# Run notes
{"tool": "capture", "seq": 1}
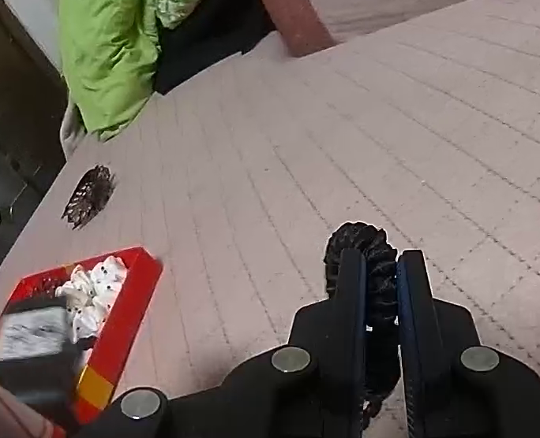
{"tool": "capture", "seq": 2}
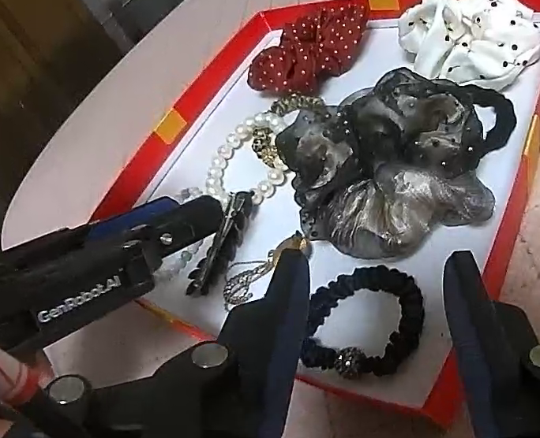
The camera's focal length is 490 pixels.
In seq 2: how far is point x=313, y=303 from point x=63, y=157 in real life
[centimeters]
42.8 centimetres

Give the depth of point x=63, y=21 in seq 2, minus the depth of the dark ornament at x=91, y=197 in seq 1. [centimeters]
24.5 centimetres

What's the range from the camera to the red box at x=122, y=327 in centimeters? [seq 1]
38.0 centimetres

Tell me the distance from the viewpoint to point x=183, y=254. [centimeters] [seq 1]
43.1 centimetres

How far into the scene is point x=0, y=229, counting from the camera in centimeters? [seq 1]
113.9 centimetres

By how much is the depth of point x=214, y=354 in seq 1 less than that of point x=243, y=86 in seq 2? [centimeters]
6.4 centimetres

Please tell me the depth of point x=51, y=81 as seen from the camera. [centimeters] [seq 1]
125.7 centimetres

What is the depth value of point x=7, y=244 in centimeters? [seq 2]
52.2 centimetres

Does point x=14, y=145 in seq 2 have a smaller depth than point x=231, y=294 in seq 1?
Nope

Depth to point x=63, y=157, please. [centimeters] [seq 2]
53.6 centimetres

